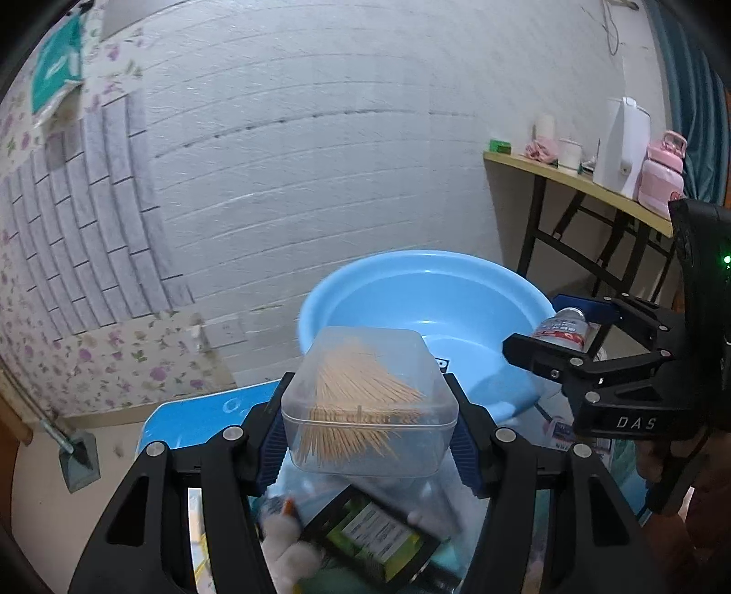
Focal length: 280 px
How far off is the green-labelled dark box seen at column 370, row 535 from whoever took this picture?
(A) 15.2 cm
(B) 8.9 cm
(A)

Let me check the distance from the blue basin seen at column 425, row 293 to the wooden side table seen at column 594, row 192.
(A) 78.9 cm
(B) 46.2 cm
(B)

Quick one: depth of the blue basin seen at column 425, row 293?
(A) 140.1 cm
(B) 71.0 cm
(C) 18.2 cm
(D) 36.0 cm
(D)

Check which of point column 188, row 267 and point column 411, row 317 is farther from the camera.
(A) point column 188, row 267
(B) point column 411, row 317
(A)

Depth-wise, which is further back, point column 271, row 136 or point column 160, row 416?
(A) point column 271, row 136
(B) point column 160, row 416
(A)

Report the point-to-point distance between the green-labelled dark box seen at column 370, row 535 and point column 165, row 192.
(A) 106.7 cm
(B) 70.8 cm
(B)

